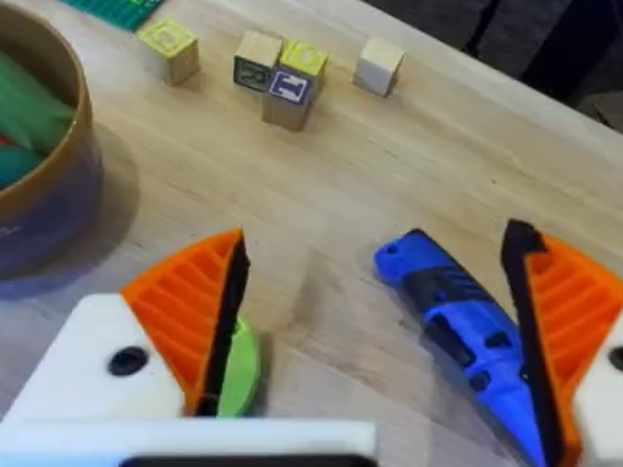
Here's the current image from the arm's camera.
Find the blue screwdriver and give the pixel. [467, 337]
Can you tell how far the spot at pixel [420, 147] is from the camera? 0.423m.
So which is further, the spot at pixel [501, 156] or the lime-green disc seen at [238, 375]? The spot at pixel [501, 156].
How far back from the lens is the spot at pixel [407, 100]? 0.448m.
